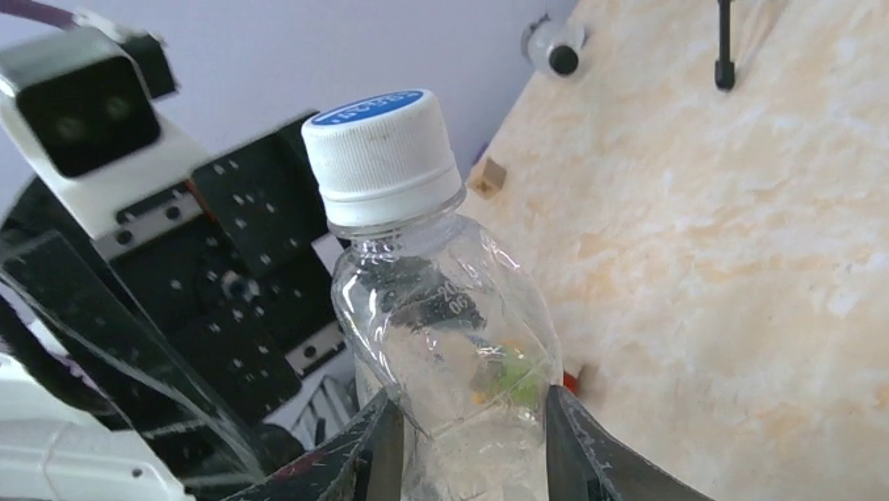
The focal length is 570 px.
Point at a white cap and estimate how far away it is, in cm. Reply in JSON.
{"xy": [376, 141], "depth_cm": 11.0}
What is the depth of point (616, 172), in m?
0.495
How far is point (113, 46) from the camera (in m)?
0.192
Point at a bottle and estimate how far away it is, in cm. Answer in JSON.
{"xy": [441, 312], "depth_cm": 12.5}
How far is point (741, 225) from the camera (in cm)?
35.8
